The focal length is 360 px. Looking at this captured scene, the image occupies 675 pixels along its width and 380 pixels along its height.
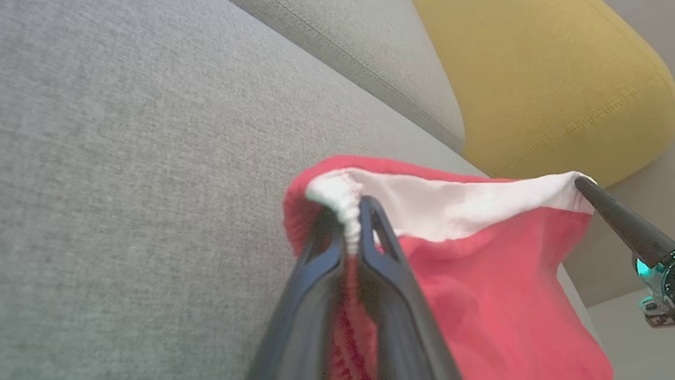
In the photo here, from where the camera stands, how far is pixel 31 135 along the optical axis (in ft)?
0.348

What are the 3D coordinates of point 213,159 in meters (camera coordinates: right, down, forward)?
(-0.052, -0.013, 0.154)

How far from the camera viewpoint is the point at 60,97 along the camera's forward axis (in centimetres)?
11.9

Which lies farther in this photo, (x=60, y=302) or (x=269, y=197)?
(x=269, y=197)

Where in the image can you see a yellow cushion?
(527, 43)

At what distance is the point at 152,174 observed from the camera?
12.9 centimetres

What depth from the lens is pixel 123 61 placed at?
0.148m

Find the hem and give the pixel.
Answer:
[342,196]

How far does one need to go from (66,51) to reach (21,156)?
0.051m

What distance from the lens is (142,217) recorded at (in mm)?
118

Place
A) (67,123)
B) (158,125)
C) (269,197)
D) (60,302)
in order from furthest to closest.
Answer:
(269,197) > (158,125) > (67,123) > (60,302)

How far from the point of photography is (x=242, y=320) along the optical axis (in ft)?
0.409

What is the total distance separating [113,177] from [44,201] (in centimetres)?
2.1

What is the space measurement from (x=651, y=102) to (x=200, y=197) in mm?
670

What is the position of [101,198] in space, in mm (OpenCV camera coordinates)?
(-72, 3, 111)

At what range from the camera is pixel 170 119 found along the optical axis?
5.85 inches

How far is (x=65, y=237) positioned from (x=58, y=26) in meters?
0.088

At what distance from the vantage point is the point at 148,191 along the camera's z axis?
0.409 ft
